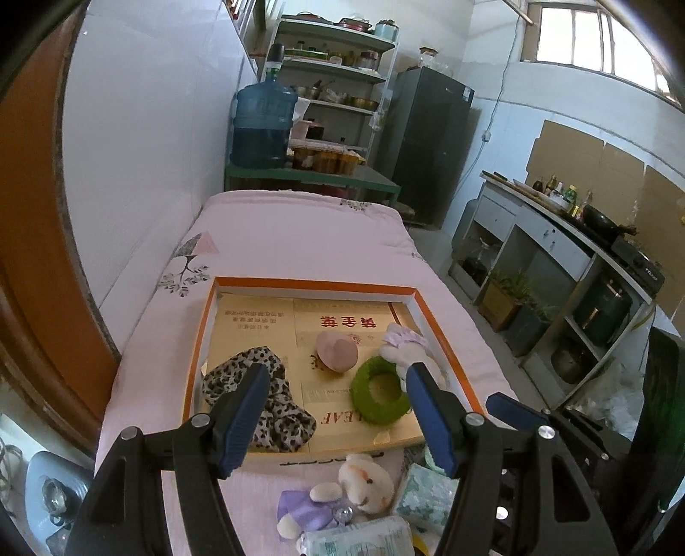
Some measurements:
Q: Order the counter located at (x=556, y=238) and the pink cap located at (x=406, y=346) by distance to the camera: which is closest? Reply in plain English.
A: That's the pink cap.
Q: How much distance separates the camera from the leopard-print scrunchie located at (x=274, y=407)? Use cm. Reply in plain English.
A: 21.3 cm from the camera.
Q: Where along the depth axis is the dark fridge located at (x=427, y=142), counting from the camera? Use cm. Reply in plain English.
A: The camera is 188.0 cm from the dark fridge located at (x=427, y=142).
Q: Judging from the image, how far is the leopard-print scrunchie located at (x=274, y=407) from the dark fridge located at (x=427, y=142)? Use cm. Reply in plain English.
A: 235.1 cm
Q: Measure the straight-line distance from the spot at pixel (x=162, y=450) to the orange-rimmed cardboard tray located at (x=205, y=325). Use cm. Reply in plain English.
A: 23.4 cm or so.
